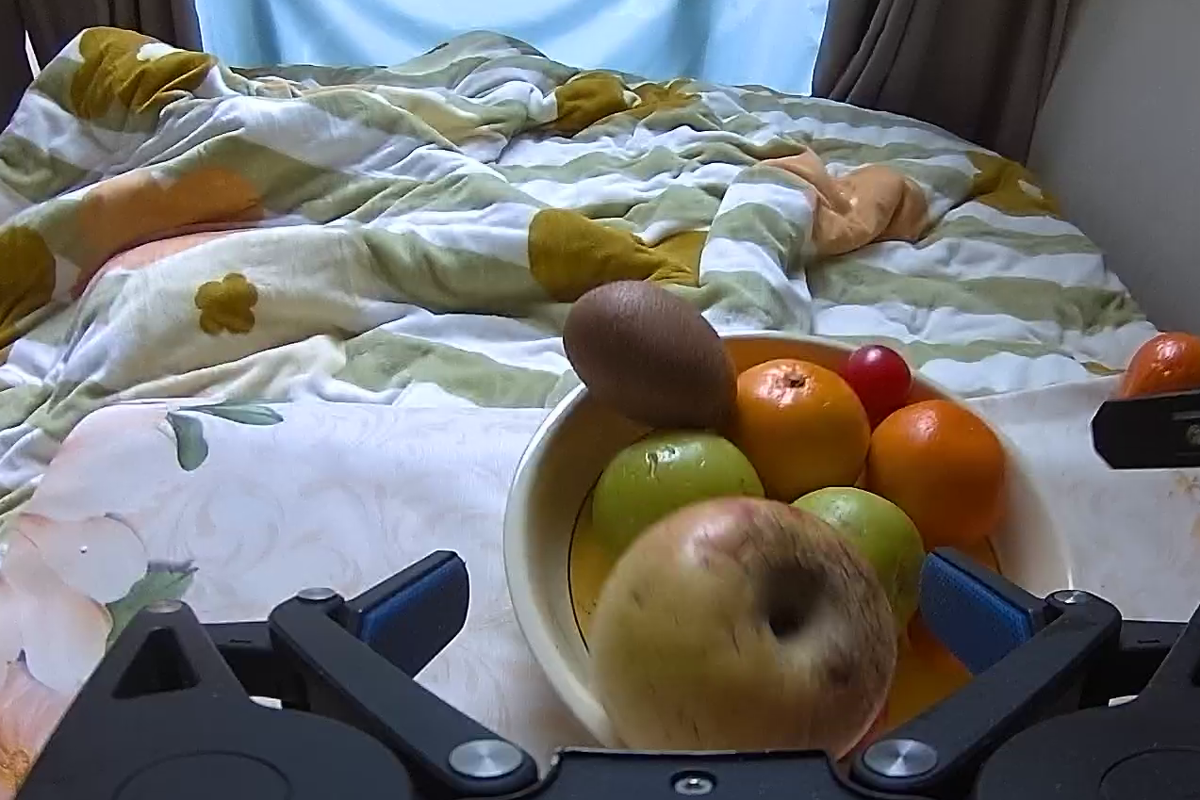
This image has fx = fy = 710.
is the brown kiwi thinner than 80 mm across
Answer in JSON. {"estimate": true}
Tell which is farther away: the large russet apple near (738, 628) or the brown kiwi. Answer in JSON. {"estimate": "brown kiwi"}
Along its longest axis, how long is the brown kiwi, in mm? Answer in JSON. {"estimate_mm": 61}
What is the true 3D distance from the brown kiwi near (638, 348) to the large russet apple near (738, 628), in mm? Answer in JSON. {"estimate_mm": 108}
